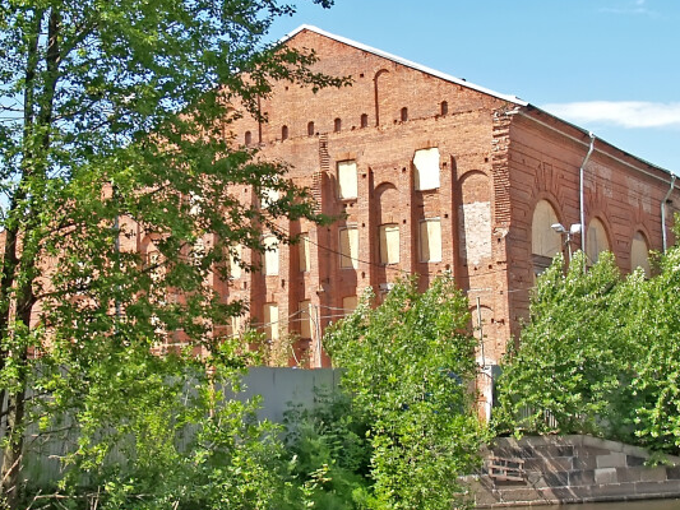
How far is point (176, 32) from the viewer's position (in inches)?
481

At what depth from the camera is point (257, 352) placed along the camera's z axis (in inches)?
666

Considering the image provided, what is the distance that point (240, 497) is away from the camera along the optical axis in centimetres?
1429

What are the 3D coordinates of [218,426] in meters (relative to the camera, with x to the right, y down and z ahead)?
(-1.52, 2.14, 14.32)

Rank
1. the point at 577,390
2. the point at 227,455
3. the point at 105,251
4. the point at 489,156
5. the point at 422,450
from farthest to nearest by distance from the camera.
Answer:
the point at 489,156 → the point at 577,390 → the point at 422,450 → the point at 227,455 → the point at 105,251

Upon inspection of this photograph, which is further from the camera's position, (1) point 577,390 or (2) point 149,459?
(1) point 577,390

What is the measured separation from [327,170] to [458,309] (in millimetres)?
18252

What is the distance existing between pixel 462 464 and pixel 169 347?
21.5 feet

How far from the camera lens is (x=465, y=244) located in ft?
123

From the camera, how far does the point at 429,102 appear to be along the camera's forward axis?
3840cm

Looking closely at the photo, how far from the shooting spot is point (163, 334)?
41.5 feet

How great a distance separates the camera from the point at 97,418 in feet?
39.4

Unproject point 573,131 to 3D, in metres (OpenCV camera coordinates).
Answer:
(8.18, -4.34, 40.80)

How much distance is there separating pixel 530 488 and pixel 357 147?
1451 cm

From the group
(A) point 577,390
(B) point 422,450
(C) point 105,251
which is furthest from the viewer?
(A) point 577,390

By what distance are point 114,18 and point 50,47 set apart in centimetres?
139

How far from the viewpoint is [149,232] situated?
12.6 metres

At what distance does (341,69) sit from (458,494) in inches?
927

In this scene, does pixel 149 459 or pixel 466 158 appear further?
pixel 466 158

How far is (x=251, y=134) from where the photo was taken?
41162 mm

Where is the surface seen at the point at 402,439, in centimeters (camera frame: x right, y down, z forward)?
(94, 280, 1758)

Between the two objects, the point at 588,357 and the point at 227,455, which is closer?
the point at 227,455

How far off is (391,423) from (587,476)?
13643 millimetres
